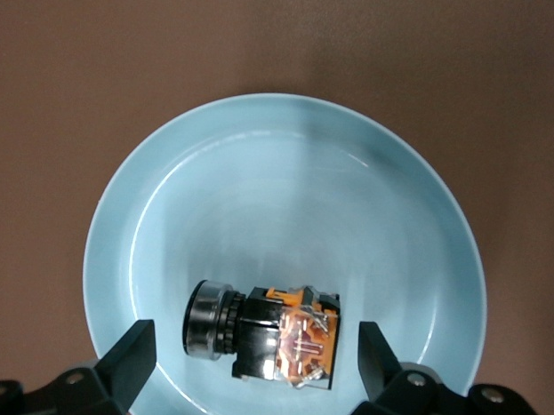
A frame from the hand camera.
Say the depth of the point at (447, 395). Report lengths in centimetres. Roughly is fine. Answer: 10 cm
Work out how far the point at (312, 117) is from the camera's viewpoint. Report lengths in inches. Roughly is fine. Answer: 6 in
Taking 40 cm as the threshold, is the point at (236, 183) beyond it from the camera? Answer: nope
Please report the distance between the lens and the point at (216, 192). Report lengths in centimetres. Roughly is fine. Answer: 17 cm
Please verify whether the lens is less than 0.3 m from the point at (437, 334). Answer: yep
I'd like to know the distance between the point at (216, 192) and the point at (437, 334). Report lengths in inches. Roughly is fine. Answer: 5 in
